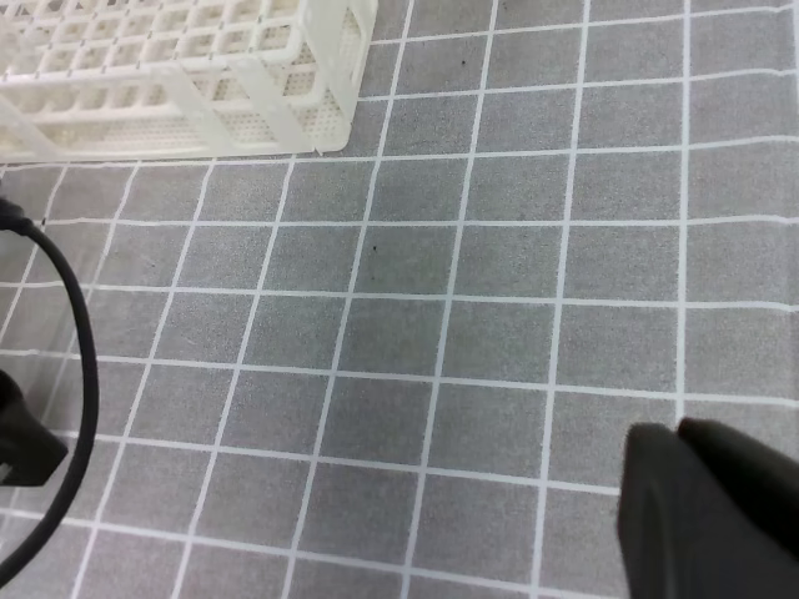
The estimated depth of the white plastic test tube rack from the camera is 37 centimetres.
